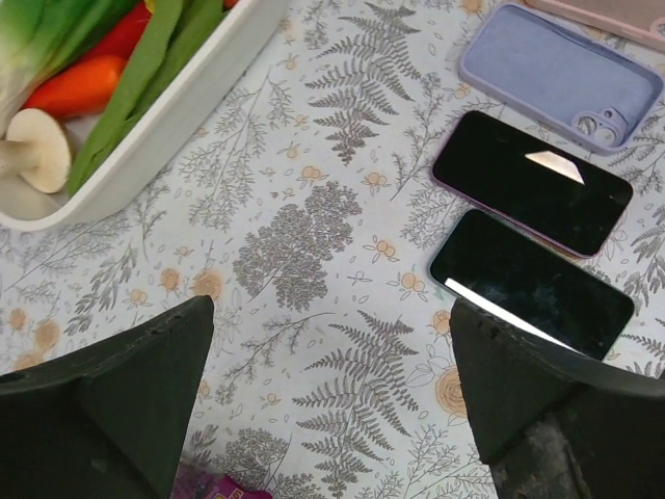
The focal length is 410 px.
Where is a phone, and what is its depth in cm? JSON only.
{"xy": [509, 172], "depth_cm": 33.0}
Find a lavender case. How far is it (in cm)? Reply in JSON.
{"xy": [562, 78], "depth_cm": 33.6}
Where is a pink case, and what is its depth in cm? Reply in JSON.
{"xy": [636, 20], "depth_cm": 33.1}
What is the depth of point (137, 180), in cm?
37.0
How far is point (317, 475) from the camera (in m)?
0.339
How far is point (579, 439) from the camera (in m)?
0.070
